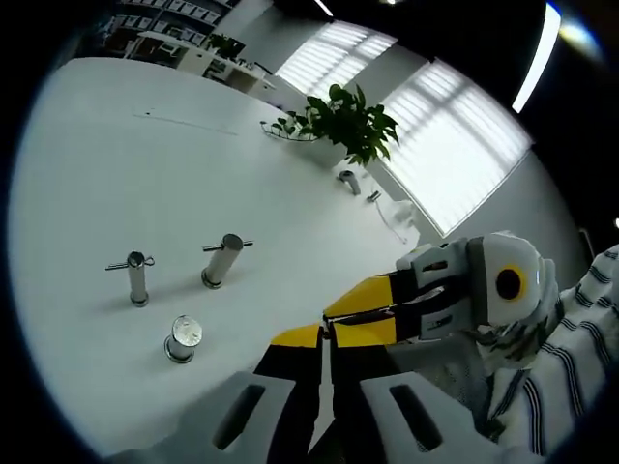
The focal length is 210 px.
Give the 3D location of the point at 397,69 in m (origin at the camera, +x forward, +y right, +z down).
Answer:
(1.945, 1.004, -2.259)

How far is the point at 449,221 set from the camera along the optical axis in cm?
203.8

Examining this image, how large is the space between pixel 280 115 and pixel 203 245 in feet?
3.513

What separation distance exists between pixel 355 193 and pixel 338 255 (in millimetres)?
515

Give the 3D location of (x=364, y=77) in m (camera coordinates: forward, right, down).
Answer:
(2.194, 0.577, -2.213)

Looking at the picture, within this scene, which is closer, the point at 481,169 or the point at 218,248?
the point at 218,248

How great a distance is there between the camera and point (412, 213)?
4.302 ft

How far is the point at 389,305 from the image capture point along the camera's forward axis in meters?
0.128

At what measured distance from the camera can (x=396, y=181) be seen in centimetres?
220.2

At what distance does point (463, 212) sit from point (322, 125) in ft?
6.728

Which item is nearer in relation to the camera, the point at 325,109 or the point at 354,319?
the point at 354,319

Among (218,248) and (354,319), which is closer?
(354,319)

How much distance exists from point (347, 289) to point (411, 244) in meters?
0.835

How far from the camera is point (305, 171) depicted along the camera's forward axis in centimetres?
60.8

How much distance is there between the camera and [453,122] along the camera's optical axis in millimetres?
1784

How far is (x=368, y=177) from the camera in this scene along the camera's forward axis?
1564 millimetres

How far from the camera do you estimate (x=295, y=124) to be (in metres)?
0.650

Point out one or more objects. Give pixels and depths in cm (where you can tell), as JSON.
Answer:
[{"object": "bare metal pin", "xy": [181, 337], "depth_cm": 8.4}, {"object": "cottered pin", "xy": [136, 280]}]
